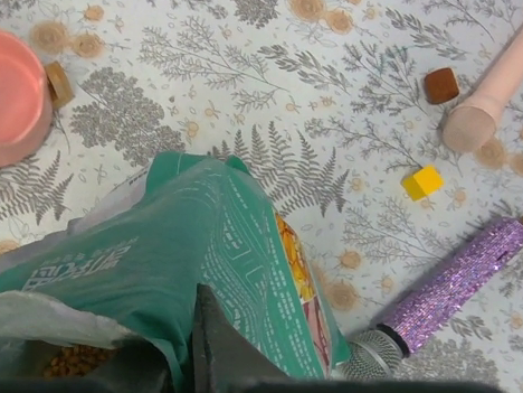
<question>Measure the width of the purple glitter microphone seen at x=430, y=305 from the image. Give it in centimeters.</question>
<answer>3.7 cm wide.</answer>
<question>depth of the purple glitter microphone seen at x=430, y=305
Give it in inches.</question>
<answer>Roughly 18.0 in.</answer>
